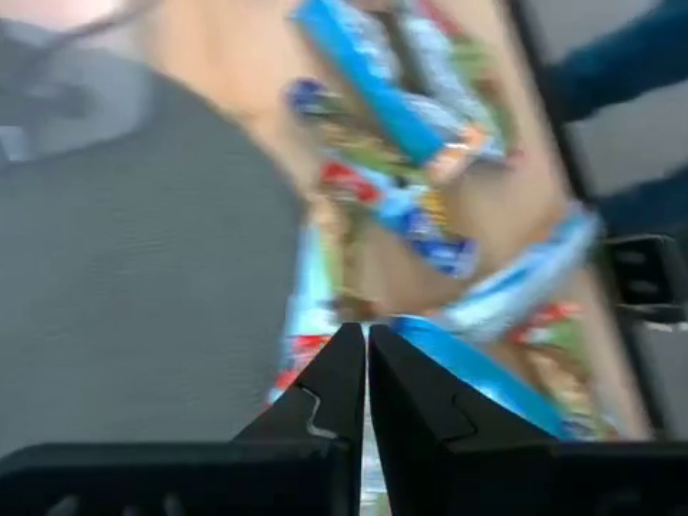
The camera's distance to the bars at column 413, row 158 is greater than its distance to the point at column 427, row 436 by 19.4 cm.
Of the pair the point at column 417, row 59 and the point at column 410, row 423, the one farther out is the point at column 417, row 59.
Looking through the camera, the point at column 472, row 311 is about 24.9 cm away.
